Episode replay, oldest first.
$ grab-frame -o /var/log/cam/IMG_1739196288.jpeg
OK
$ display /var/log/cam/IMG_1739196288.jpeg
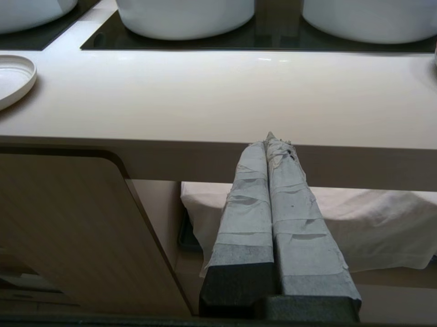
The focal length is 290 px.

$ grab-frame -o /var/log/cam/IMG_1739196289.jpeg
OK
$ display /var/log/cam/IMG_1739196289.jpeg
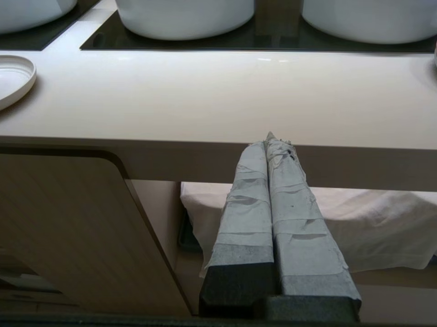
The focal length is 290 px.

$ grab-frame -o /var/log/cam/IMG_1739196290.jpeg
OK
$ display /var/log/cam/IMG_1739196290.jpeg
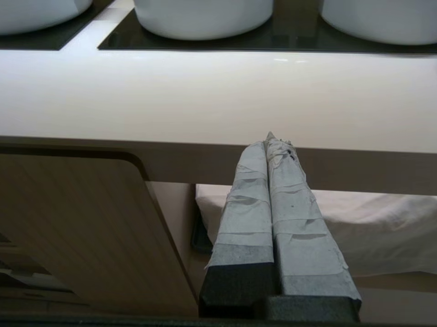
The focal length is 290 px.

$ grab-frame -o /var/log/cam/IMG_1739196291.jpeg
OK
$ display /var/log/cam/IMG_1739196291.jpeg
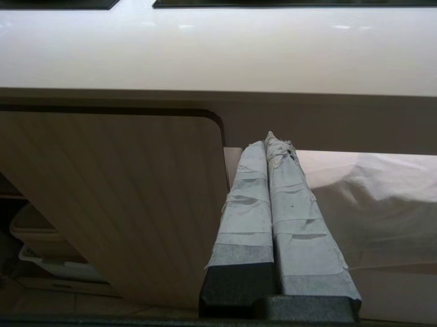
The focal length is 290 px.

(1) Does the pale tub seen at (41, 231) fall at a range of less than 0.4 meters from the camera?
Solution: no
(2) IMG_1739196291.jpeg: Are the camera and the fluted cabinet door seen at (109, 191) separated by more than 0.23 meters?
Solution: yes
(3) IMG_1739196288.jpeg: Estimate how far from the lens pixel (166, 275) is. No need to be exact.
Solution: Its depth is about 0.76 meters.
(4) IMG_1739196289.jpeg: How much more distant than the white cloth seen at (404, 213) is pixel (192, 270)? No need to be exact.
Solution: 0.17 meters farther.
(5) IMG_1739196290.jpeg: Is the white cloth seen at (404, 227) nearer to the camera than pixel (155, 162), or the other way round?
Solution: Looks like pixel (155, 162).
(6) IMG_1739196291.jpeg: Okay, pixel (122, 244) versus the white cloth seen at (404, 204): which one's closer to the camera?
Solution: The white cloth seen at (404, 204) is the nearer one.
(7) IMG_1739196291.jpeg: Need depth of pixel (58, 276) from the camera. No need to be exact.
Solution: 1.04 meters or so.
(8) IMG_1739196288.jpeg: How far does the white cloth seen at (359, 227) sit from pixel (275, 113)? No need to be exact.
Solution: That's roughly 0.39 meters.
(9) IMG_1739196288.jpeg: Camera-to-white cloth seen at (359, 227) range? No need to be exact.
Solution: Somewhere near 0.64 meters.
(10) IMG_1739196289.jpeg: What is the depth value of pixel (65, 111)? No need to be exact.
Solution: Close to 0.47 meters.
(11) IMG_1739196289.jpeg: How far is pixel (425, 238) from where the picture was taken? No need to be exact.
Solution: Approximately 0.65 meters.
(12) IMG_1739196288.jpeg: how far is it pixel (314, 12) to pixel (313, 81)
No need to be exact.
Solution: Somewhere around 0.21 meters.
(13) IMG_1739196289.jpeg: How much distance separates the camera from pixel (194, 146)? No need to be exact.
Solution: The camera is 0.40 meters from pixel (194, 146).
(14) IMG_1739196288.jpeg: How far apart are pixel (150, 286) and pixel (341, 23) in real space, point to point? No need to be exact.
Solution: Around 0.81 meters.
